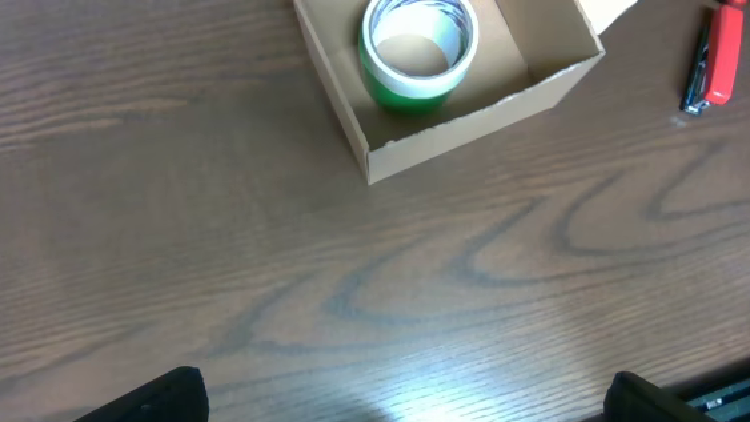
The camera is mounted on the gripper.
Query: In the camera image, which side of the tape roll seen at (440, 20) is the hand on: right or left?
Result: left
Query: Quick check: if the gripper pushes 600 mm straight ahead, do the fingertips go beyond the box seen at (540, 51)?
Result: yes
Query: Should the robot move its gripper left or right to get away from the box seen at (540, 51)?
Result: left
